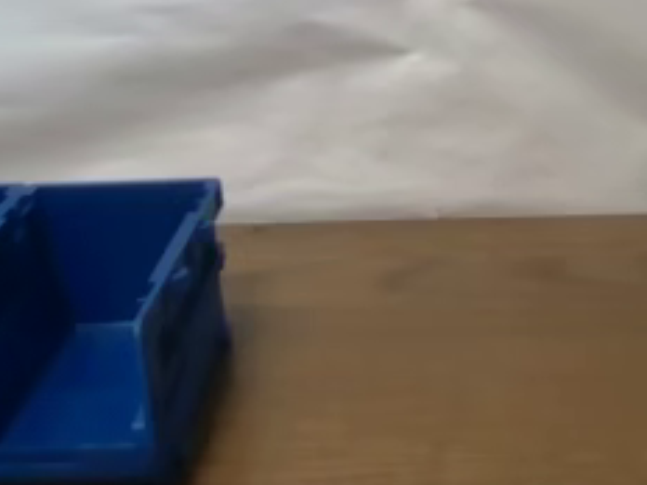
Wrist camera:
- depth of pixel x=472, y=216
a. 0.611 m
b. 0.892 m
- a. 0.611 m
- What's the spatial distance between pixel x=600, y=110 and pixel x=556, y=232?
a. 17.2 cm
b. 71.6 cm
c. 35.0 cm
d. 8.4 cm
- d. 8.4 cm
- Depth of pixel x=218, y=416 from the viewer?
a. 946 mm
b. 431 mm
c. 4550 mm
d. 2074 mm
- b. 431 mm
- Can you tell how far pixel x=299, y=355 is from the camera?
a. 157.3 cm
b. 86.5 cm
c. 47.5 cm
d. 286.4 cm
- c. 47.5 cm
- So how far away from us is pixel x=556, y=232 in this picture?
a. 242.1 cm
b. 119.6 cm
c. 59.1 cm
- c. 59.1 cm
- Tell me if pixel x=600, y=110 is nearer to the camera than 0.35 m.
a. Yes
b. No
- b. No
